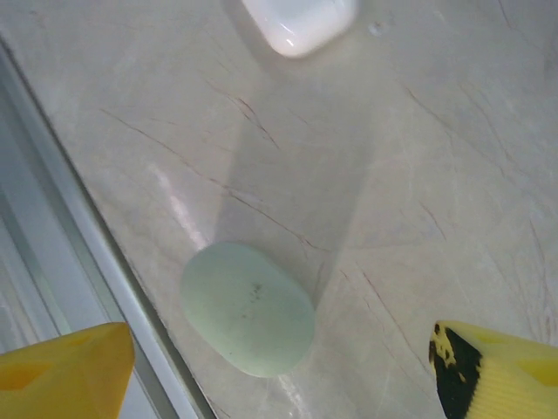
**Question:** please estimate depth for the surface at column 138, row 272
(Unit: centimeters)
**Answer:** Around 17.0 centimeters

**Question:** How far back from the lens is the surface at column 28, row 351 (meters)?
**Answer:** Around 0.073 meters

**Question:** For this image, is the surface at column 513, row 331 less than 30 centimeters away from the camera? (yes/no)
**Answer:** Yes

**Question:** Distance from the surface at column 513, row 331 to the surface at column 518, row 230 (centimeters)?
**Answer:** Around 4.2 centimeters

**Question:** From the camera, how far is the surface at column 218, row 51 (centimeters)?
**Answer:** Around 17.1 centimeters

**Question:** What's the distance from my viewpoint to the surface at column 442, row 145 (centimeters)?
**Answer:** Around 14.9 centimeters

